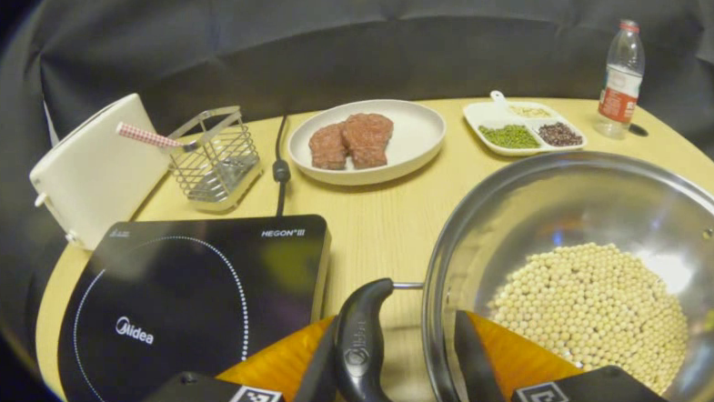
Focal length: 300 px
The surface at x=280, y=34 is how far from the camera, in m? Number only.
0.431

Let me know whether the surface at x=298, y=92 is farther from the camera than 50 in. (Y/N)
N

